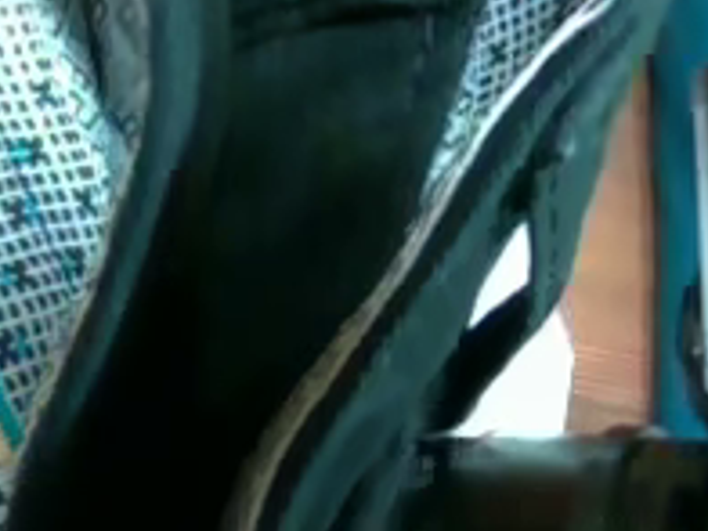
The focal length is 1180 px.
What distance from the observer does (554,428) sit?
47.0 cm

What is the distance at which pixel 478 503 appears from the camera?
0.225 metres

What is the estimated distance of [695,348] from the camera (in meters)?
0.214

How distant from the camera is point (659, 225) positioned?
53.7 centimetres
